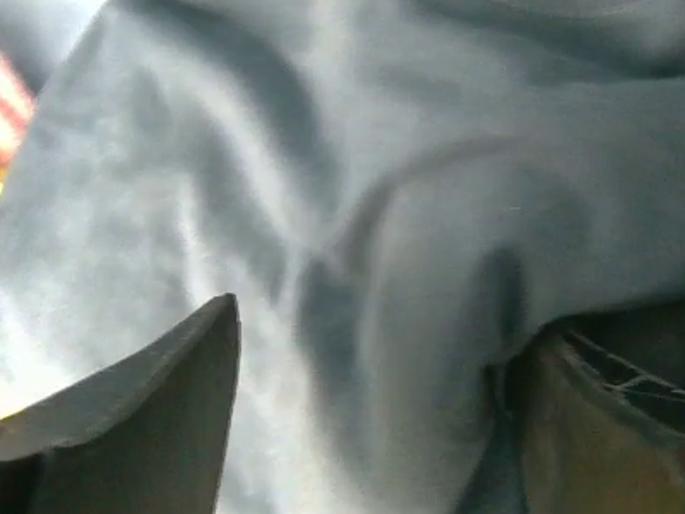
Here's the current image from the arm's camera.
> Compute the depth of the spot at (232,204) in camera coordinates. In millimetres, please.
Approximately 182 millimetres
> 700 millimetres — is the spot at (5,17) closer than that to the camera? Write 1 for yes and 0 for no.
1
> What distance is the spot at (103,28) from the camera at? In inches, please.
Approximately 9.0 inches
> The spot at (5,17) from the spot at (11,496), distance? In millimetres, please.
Approximately 321 millimetres
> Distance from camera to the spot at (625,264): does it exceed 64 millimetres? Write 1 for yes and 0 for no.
1
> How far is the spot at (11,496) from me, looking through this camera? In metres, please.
Approximately 0.059 metres
